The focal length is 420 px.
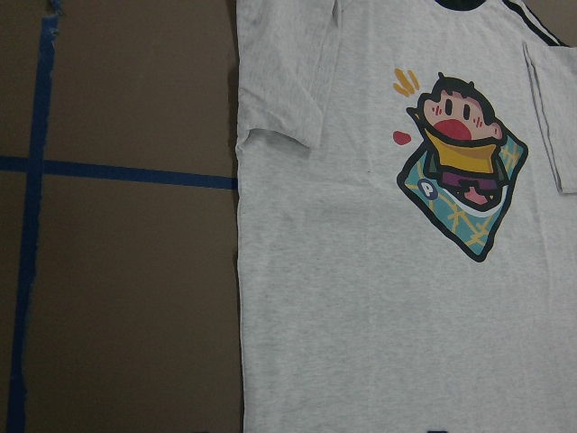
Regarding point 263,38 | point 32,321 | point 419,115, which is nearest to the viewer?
point 32,321

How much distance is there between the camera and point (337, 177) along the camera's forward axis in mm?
388

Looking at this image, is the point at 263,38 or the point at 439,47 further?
the point at 439,47

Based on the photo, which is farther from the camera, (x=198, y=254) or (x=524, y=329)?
(x=524, y=329)

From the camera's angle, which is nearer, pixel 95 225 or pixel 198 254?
pixel 95 225

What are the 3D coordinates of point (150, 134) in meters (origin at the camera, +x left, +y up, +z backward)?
(0.106, 0.065, -0.322)

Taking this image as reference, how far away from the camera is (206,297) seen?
12.47 inches

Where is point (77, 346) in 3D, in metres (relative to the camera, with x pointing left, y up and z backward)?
(0.139, -0.084, -0.274)

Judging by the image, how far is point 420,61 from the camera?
0.47m

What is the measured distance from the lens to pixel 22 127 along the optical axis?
286 mm

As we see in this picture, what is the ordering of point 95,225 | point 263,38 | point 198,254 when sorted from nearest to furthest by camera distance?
point 95,225 → point 198,254 → point 263,38

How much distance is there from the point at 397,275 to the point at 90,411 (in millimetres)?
272

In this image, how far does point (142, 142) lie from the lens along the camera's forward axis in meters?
0.32

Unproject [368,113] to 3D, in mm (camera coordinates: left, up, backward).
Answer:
(-79, 106, -419)

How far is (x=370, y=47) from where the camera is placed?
43.8 cm

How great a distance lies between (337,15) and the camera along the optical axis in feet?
1.40

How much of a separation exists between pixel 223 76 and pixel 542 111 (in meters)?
0.43

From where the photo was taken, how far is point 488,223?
463 mm

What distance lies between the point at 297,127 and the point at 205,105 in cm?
8.5

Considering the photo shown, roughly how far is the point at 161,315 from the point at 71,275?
66 millimetres

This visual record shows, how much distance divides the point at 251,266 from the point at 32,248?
0.15 m

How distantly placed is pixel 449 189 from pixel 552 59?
295mm

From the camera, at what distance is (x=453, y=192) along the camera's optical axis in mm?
448
